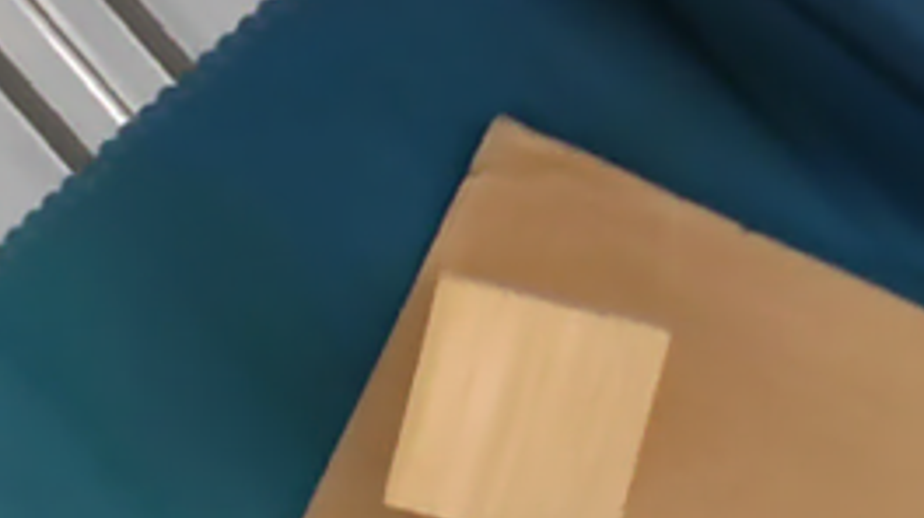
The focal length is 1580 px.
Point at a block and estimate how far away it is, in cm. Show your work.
Location: (537, 369)
Opposite edges: (413, 388), (637, 446)
Size in the image = √((637 - 413)² + (446 - 388)²) = 231 px
Actual size ≈ 5.8 cm
Distance from the camera = focal length × actual size / size in the image = 1580 × 5.8 / 231 = 39.7 cm
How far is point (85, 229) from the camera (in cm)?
46.1
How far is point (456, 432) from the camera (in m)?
0.40
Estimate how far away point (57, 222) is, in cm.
46.2
